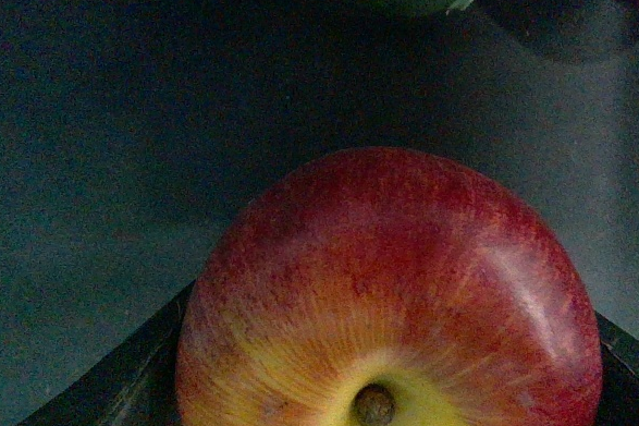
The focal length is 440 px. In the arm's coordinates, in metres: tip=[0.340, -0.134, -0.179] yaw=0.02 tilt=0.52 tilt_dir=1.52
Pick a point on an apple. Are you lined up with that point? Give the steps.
Apple: pixel (391, 303)
Going straight down, the gripper lands at: (371, 297)
Error right in the image ≈ -0.003 m
Error up in the image ≈ 0.008 m
Image right, in the arm's axes = (cos(yaw), sin(yaw)) = (cos(0.02), sin(0.02)) = (1.000, 0.020)
Image up, in the arm's axes = (-sin(yaw), cos(yaw)) = (-0.020, 1.000)
Move = error right · image right + error up · image up = -0.003 · (1.000, 0.020) + 0.008 · (-0.020, 1.000) = (-0.003, 0.008) m
Goal = tip + move = (0.340, -0.134) + (-0.003, 0.008) = (0.337, -0.126) m
Distance to move = √((-0.003)² + 0.008²) = 0.009 m
Lined up (within 0.02 m)? 0.009 < 0.02, so yes
